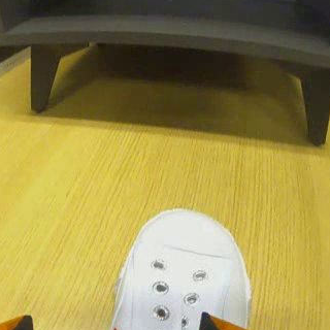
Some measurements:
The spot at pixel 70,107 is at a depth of 36 cm.
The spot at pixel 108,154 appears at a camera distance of 30 cm.
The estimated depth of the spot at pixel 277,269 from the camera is 22 cm.
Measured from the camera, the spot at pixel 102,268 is 21 cm away.
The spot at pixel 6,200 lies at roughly 26 cm from the camera.
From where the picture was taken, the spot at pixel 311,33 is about 30 cm away.
